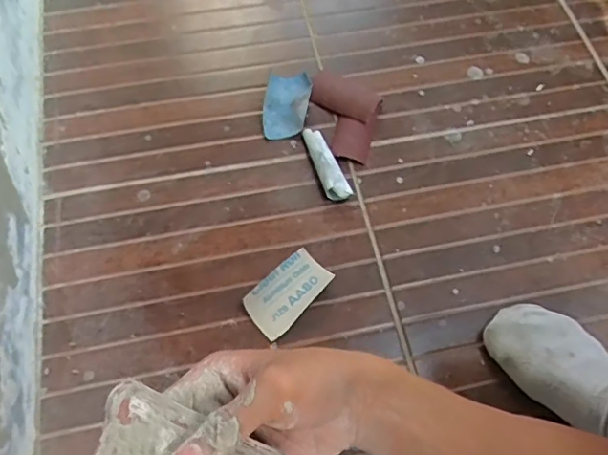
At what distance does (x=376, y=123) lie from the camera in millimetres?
707

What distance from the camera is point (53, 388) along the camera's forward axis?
547 millimetres

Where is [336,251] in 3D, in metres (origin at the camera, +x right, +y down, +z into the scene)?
(0.039, 0.029, 0.630)

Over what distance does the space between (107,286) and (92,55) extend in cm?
36.1

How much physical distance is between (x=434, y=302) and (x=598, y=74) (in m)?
0.428

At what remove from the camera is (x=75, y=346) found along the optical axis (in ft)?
1.857

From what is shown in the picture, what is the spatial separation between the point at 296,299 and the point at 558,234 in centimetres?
32.2

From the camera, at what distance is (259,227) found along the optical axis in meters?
0.635

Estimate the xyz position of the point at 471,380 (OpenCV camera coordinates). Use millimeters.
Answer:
(178, 163, 566)

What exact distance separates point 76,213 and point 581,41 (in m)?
0.732

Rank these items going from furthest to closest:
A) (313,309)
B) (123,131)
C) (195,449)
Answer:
(123,131)
(313,309)
(195,449)

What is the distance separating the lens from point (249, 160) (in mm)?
690

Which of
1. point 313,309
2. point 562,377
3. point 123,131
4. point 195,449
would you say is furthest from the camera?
point 123,131

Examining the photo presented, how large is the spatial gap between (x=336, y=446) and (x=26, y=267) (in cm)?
43.4

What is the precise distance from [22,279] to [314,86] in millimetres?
429

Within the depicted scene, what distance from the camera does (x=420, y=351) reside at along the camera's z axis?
58.3 cm

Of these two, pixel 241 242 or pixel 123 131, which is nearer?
pixel 241 242

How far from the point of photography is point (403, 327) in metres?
0.591

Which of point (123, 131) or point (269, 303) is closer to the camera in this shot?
point (269, 303)

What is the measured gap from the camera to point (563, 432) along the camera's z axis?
0.338 meters

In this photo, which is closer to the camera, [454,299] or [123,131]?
[454,299]

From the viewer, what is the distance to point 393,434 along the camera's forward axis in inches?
11.98

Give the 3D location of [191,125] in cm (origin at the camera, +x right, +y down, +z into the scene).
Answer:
(-14.9, -13.5, 70.9)
